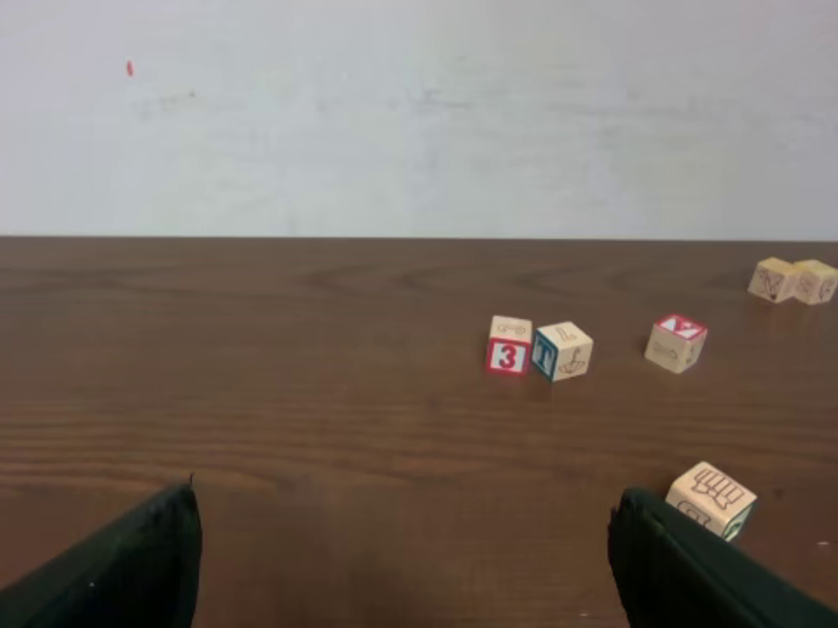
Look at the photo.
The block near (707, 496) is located 10 inches from the end effector's fingertips.
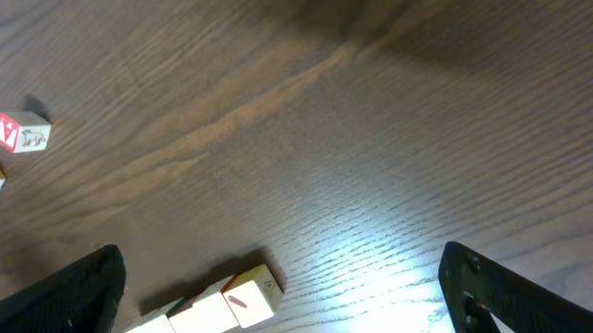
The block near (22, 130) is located 12 inches from the end effector's fingertips.
